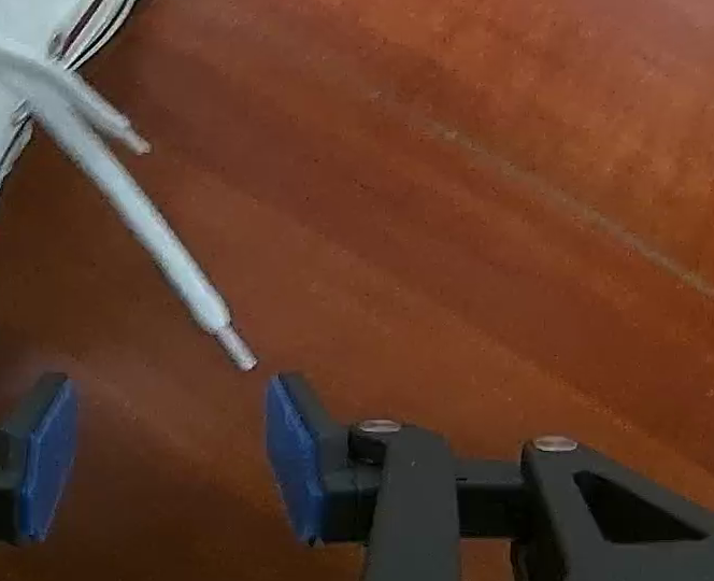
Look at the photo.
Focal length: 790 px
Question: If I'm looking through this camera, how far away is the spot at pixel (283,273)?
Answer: 253 millimetres

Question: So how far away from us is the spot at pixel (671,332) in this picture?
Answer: 259 millimetres

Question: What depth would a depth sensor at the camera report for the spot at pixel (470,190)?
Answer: 267 millimetres

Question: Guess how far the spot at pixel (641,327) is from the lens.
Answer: 258 millimetres

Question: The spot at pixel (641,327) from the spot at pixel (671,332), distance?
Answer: 12 millimetres

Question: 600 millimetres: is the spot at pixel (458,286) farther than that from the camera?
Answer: no

